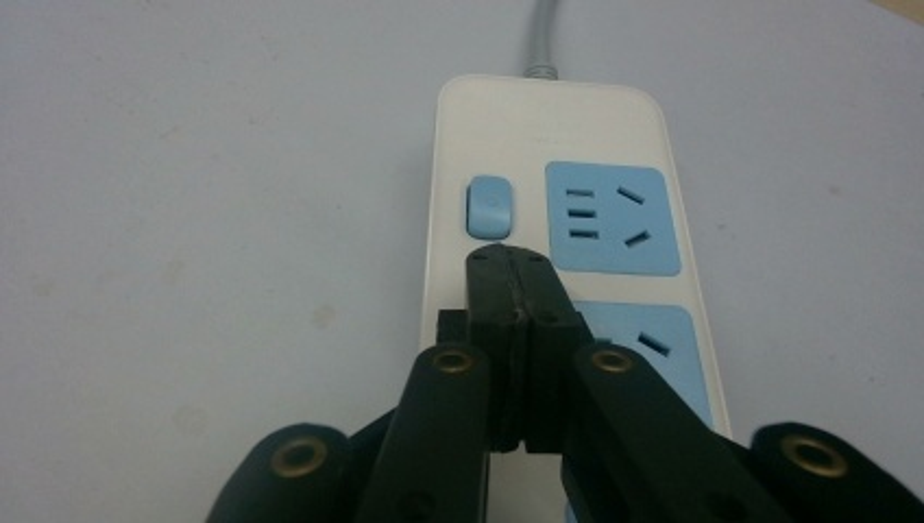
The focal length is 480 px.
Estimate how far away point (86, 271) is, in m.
0.14
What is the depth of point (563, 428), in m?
0.07
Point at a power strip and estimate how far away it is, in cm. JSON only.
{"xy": [556, 184], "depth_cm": 13.0}
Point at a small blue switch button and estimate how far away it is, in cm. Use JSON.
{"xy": [489, 212], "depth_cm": 12.3}
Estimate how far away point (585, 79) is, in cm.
19.3
